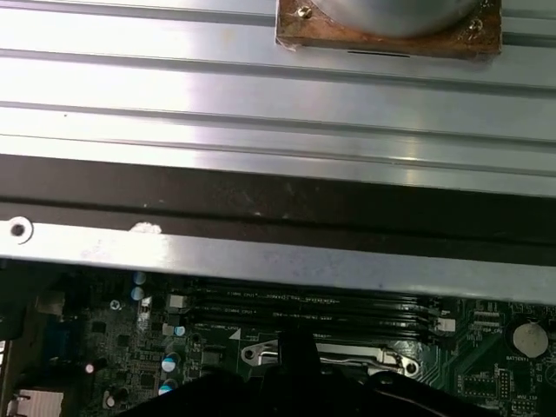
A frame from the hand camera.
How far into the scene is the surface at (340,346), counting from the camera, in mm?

198

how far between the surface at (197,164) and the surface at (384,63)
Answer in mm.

150

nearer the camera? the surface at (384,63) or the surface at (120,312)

surface at (120,312)

